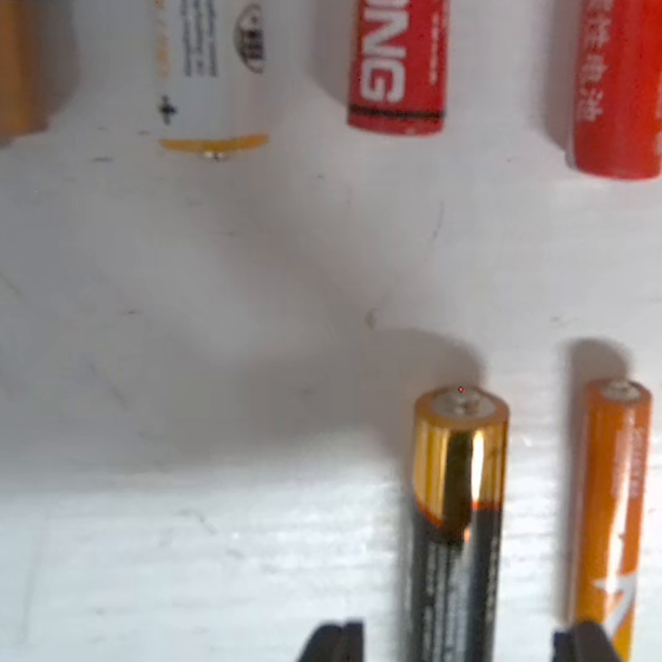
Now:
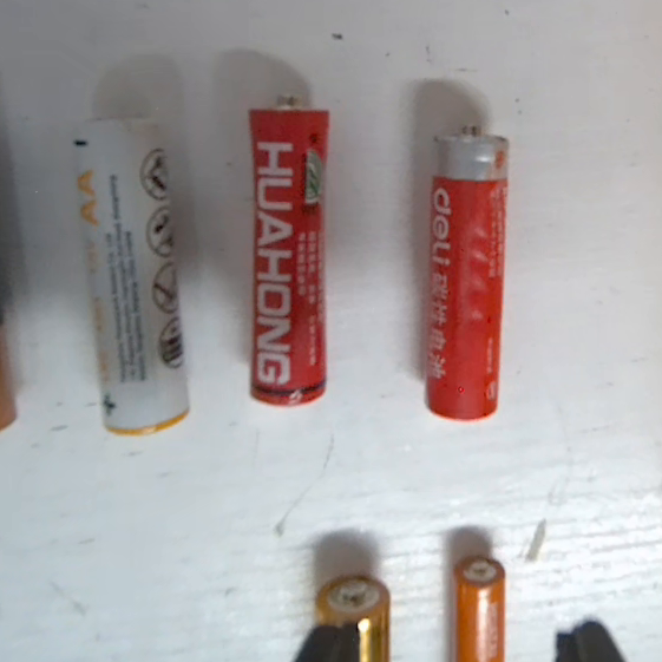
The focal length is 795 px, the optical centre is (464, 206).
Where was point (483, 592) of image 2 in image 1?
[626, 414]
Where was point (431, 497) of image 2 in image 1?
[567, 290]
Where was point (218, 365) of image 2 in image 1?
[305, 95]
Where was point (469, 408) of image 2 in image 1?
[628, 164]
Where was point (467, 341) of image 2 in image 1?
[634, 70]
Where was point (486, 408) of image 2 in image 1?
[650, 167]
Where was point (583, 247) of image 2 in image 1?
out of view
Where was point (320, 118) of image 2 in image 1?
out of view
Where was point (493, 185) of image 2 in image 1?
out of view
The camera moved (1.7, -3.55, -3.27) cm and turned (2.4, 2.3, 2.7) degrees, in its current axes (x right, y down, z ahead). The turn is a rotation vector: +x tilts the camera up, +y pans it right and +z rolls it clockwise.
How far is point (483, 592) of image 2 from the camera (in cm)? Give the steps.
Match in image 1: (626, 414)
Lens distortion: small, but non-square pixels can throw off triangulation
Depth by eye ≈ 14.9 cm
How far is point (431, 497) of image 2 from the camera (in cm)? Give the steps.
Match in image 1: (567, 290)
Lens distortion: small, but non-square pixels can throw off triangulation
Depth by eye ≈ 15.4 cm
